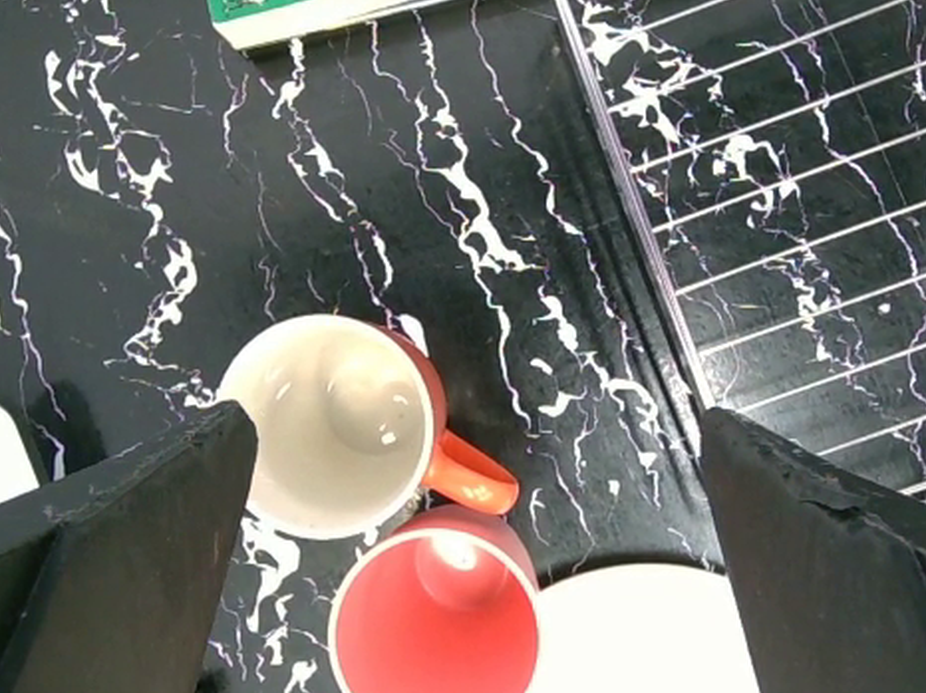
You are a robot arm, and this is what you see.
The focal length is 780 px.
> Gripper needs to go left or right to reach the salmon-pink cup at pixel column 434, row 616?
That's left.
> How much approach distance remains between the fingertips and the salmon-pink cup at pixel column 434, row 616 in cm?
4.5 cm along the approach axis.
> The gripper needs to line up with the handle at pixel column 465, row 473; what side-to-side move does that take in cm?
That's 0.7 cm to the left.
> Given the gripper's current pointing direction, how far ahead of the fingertips is the handle at pixel column 465, row 473 in cm?
It's 6.3 cm.
